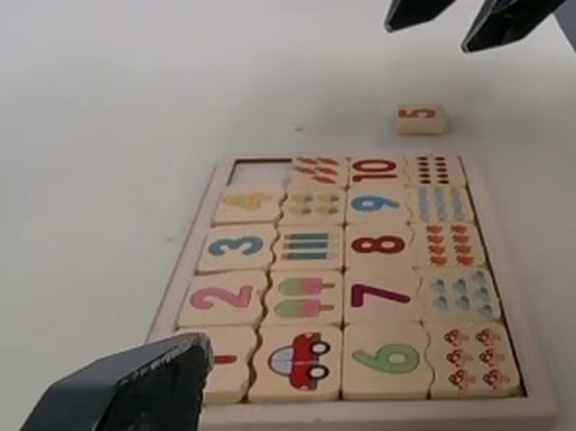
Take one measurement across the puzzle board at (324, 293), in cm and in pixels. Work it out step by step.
Actual size ~ 12.9 cm
Opposite edges: (164, 295), (518, 291)
Apparent size = sqrt((518 - 164)**2 + (295 - 291)**2) = 354 px
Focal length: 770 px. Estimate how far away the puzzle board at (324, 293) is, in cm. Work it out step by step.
Depth = focal length * actual size / apparent size = 770 * 12.9 / 354 = 28.1 cm
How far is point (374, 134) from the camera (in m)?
0.422
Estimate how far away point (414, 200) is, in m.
0.342
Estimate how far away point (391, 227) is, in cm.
32.0
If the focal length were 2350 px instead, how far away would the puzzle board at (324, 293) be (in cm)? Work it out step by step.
Depth = focal length * actual size / apparent size = 2350 * 12.9 / 354 = 85.6 cm
